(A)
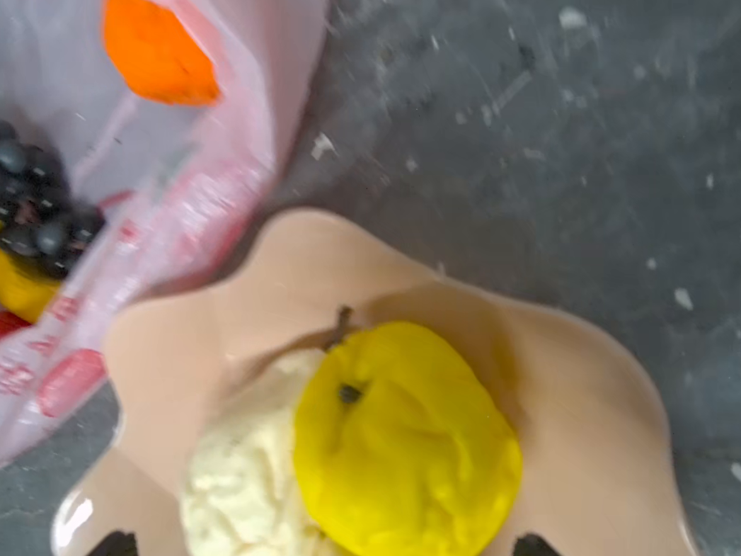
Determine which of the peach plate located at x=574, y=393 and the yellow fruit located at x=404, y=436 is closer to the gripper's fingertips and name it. the yellow fruit
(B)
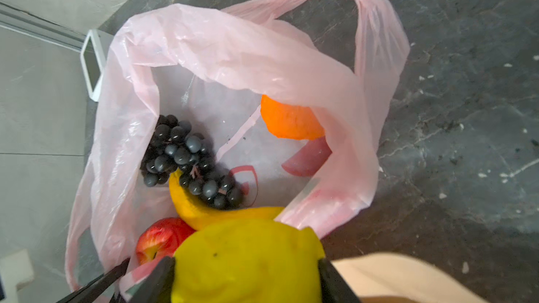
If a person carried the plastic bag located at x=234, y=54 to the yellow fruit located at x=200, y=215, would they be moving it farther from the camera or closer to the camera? farther
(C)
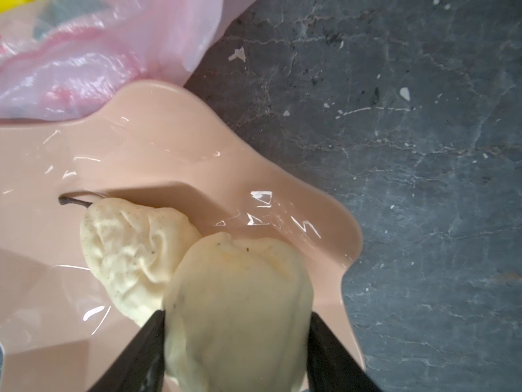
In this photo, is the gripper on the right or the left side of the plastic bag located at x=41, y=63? right
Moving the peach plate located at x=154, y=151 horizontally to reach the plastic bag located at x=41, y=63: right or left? left
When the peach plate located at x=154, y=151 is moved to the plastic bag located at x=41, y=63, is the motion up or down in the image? up
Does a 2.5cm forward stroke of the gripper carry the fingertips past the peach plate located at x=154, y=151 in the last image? no
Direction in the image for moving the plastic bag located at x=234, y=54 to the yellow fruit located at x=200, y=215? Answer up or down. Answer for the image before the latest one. down
